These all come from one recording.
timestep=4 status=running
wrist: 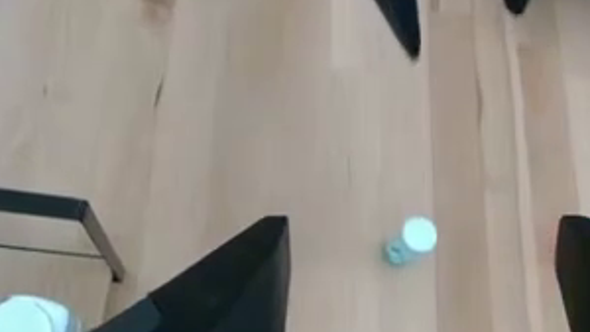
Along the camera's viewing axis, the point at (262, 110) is 55.5 cm out.
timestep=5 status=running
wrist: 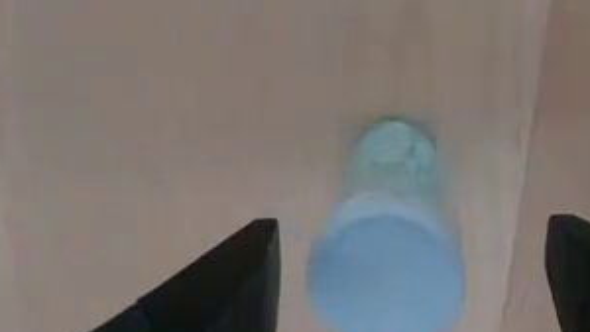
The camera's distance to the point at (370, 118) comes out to 16.0 cm.
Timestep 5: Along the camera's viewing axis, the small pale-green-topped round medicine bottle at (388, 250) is 10.3 cm out.
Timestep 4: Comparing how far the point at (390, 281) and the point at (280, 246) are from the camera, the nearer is the point at (280, 246).
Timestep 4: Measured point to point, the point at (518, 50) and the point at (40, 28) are 44.0 cm apart.
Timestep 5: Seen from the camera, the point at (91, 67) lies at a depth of 17.0 cm.
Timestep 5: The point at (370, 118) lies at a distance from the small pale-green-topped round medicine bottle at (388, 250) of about 6.3 cm.
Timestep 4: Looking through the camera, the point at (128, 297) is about 48.8 cm away.
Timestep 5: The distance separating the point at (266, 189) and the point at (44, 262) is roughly 7.2 cm.
